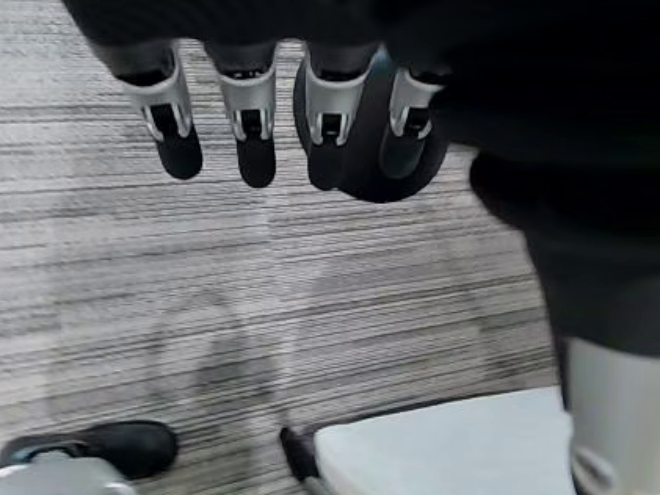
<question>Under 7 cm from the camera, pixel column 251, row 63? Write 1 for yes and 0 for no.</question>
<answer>0</answer>
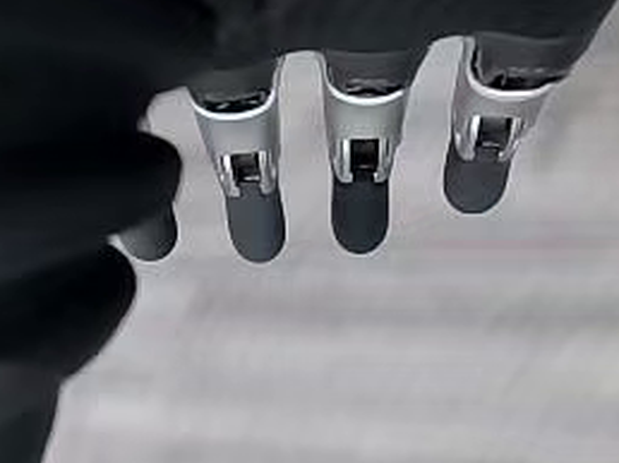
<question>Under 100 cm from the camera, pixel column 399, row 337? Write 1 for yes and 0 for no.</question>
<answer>1</answer>
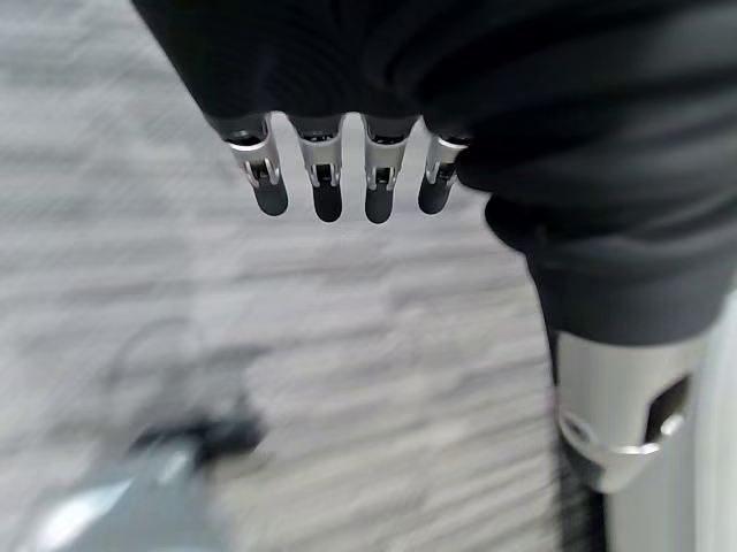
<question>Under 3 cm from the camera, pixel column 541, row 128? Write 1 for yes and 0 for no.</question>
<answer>0</answer>
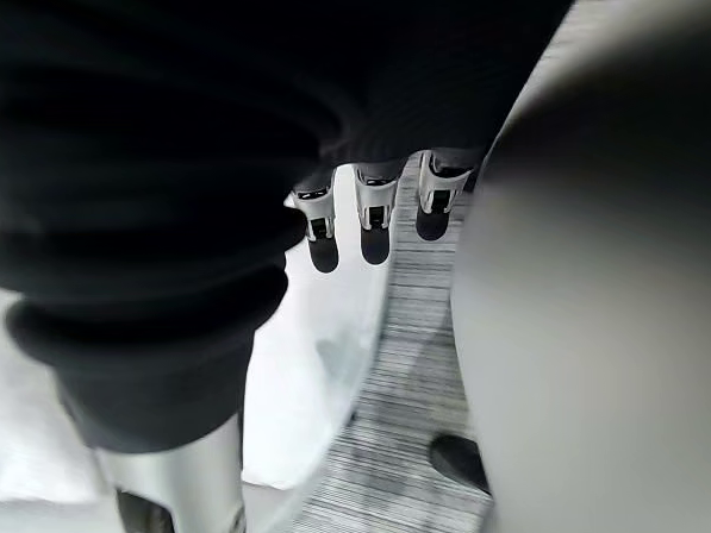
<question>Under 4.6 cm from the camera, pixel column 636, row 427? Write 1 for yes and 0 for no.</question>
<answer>0</answer>
